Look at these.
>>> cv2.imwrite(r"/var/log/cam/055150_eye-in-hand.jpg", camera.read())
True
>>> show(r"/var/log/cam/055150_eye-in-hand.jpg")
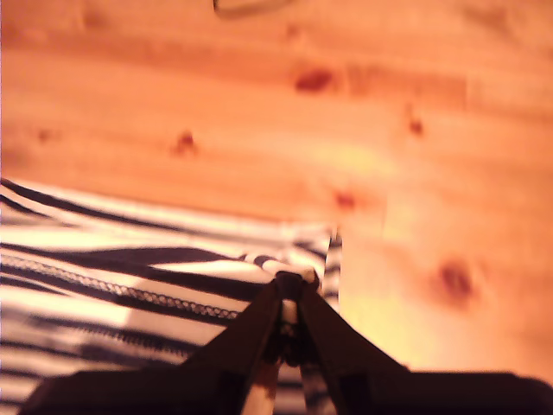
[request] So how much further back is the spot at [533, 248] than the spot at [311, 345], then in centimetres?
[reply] about 22.0 cm
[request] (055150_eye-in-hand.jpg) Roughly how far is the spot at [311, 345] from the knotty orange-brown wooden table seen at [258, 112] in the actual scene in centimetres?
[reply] about 32.6 cm
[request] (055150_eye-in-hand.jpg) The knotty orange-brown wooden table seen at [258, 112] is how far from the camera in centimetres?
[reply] about 39.3 cm
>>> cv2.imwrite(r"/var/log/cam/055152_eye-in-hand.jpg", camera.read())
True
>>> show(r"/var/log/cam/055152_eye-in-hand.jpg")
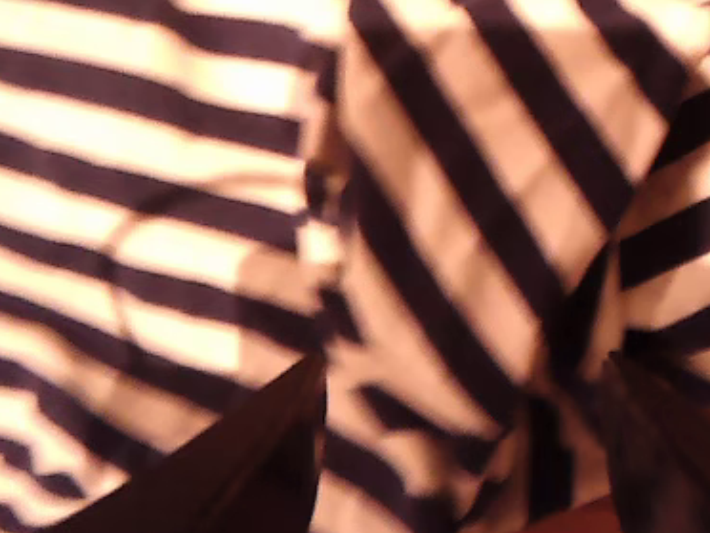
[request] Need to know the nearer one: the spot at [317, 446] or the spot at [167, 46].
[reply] the spot at [317, 446]
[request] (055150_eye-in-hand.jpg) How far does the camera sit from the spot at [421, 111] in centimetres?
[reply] about 37.7 cm
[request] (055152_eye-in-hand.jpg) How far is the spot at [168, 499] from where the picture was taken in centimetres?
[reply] about 9.2 cm
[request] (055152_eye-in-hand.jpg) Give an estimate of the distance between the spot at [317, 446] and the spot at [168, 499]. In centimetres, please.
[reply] about 3.5 cm
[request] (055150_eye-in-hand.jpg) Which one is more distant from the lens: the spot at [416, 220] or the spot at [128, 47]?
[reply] the spot at [128, 47]
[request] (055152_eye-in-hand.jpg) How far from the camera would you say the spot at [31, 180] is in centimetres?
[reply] about 22.9 cm
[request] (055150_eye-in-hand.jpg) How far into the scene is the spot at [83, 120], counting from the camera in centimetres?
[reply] about 40.8 cm
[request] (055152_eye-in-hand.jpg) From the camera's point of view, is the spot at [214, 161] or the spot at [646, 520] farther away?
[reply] the spot at [214, 161]
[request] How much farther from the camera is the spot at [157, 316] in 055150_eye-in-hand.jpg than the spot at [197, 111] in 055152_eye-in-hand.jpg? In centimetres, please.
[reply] 10.1 cm
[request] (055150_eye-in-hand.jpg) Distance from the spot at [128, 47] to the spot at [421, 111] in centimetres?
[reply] about 32.6 cm
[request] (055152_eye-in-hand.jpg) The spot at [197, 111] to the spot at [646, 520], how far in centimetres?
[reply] about 14.7 cm
